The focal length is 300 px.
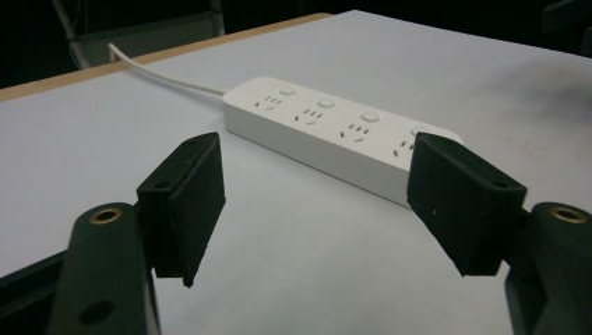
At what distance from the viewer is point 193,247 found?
0.084 m

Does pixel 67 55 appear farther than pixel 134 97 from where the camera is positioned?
Yes

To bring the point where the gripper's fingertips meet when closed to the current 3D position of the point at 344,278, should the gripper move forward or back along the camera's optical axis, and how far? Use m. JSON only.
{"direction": "forward", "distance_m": 0.066}

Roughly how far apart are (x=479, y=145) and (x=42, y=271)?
1.011 feet

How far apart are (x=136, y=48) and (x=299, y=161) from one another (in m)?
1.598

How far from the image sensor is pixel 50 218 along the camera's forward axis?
209mm

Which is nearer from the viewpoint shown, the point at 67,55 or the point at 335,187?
the point at 335,187

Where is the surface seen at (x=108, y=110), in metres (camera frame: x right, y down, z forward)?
(-0.203, -0.061, 0.326)

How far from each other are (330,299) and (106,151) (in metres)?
0.232

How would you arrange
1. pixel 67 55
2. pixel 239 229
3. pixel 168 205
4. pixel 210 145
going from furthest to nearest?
pixel 67 55
pixel 239 229
pixel 210 145
pixel 168 205

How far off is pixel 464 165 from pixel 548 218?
23mm

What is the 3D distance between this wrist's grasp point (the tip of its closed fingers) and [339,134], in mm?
131

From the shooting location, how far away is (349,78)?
387 mm

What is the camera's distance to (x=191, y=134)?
11.37 inches

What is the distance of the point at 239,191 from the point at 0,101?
0.340 meters

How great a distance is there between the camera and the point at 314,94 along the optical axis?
28.7 cm

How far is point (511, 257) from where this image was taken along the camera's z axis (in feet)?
0.250

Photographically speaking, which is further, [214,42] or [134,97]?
[214,42]

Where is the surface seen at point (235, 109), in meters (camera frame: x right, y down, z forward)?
(-0.055, -0.052, 0.271)

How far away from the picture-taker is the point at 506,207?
7.5 cm

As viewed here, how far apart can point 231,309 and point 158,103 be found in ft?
0.848

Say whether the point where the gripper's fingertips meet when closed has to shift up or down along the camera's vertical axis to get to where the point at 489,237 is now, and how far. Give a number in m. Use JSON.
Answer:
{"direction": "down", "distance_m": 0.023}

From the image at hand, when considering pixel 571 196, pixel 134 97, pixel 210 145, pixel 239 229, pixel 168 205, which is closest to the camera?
pixel 168 205

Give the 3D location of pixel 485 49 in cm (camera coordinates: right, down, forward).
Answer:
(29.7, -18.6, 47.2)

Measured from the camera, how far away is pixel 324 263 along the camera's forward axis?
0.182 m

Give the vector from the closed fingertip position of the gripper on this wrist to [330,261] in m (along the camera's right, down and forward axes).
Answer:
(0.016, 0.061, 0.075)

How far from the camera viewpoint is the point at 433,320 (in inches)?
6.11
